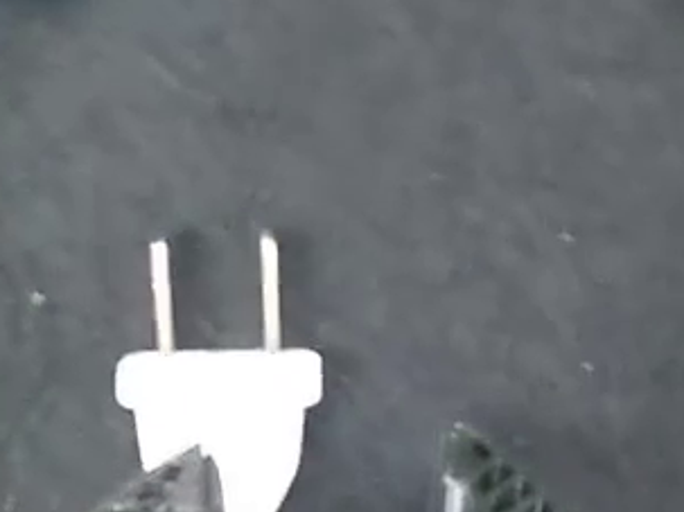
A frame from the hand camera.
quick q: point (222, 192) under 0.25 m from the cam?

yes

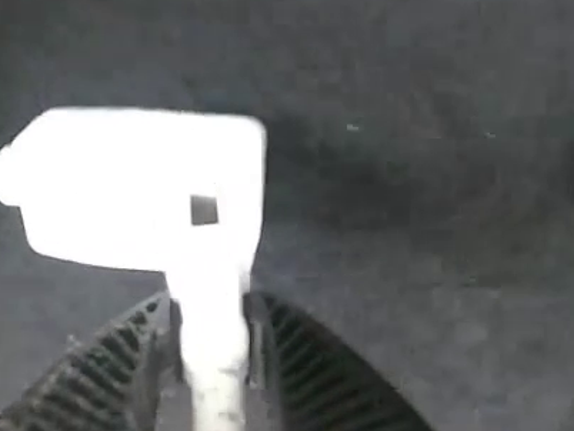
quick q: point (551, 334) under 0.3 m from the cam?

yes

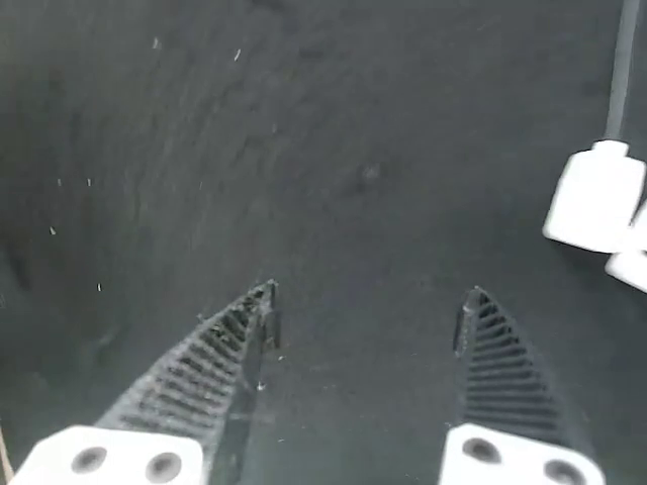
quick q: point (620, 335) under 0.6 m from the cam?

yes

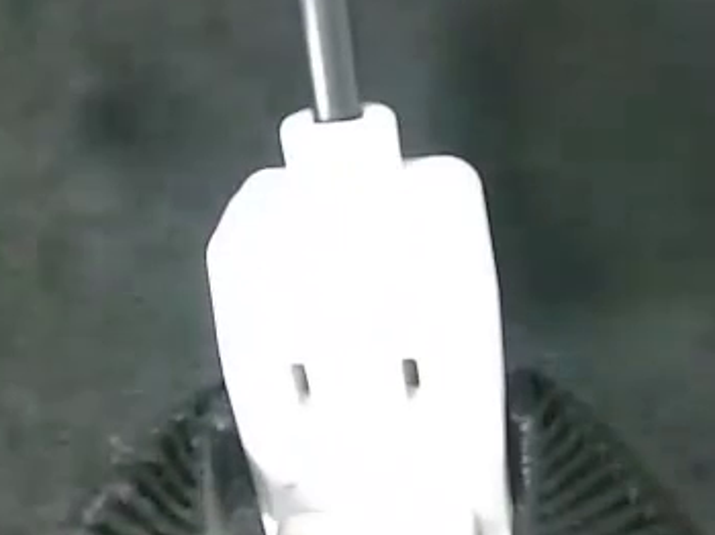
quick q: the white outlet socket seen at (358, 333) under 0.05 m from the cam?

no

